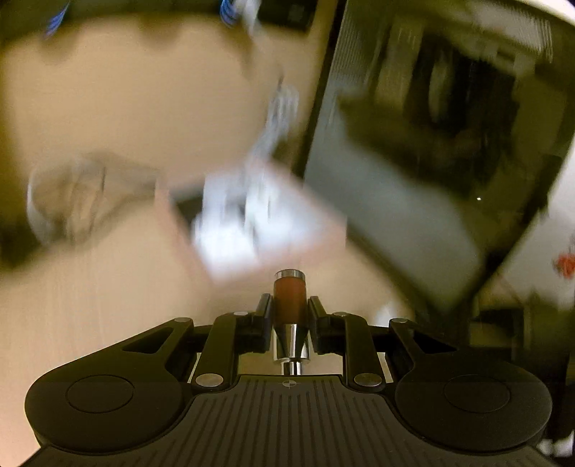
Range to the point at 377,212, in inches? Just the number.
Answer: 14.8
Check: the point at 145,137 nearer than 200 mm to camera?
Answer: no
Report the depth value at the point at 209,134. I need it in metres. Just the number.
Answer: 0.427
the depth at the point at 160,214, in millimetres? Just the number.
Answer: 392
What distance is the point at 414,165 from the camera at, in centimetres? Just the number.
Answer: 32.5
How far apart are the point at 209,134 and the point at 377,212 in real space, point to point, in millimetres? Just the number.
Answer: 305
